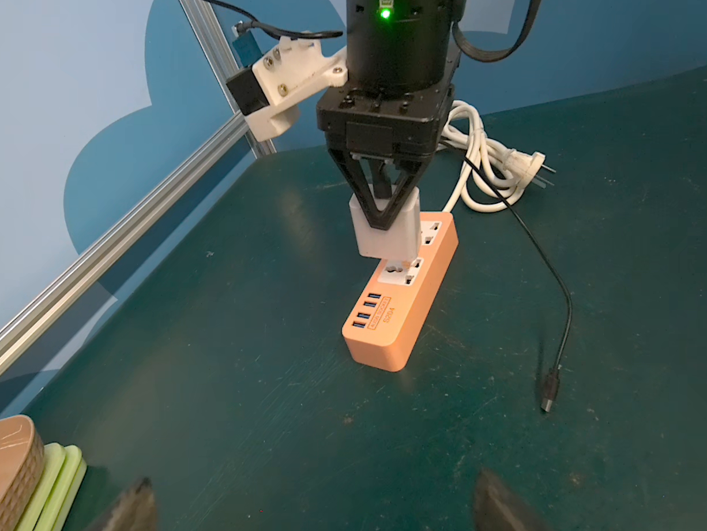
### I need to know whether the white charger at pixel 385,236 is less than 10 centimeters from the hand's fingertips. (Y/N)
N

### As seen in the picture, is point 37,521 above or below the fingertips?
below

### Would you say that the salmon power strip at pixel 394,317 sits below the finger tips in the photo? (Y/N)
N

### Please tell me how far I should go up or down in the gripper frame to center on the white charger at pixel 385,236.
3.8 centimeters down

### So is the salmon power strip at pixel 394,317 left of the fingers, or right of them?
right

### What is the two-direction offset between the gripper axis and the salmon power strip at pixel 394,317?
6.4 centimeters to the right / 8.7 centimeters down

